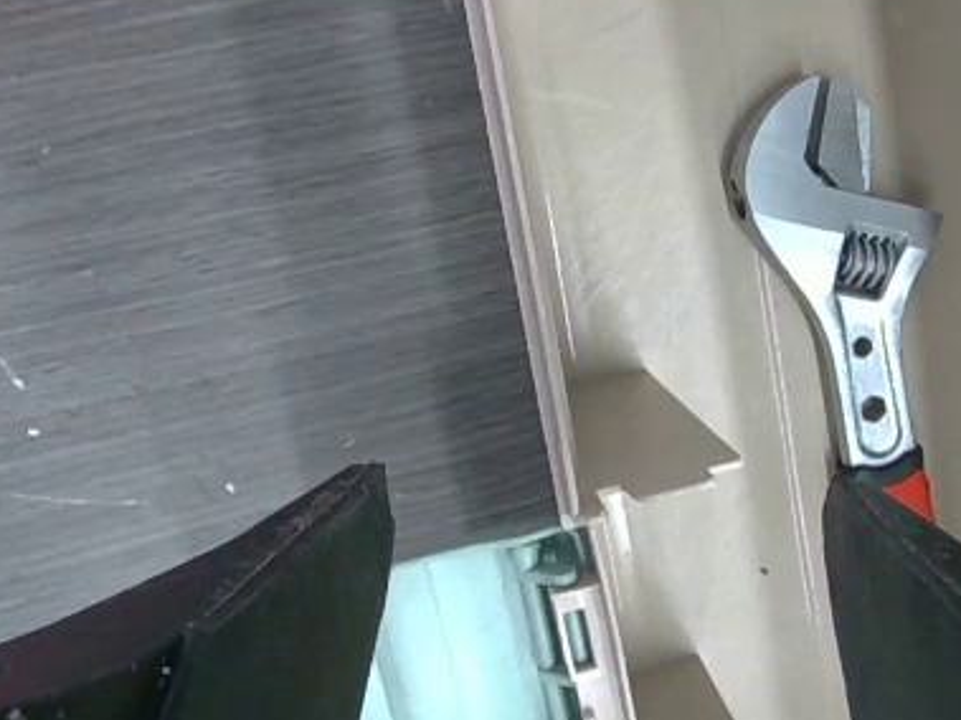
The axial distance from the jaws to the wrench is 14 centimetres.
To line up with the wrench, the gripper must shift right.
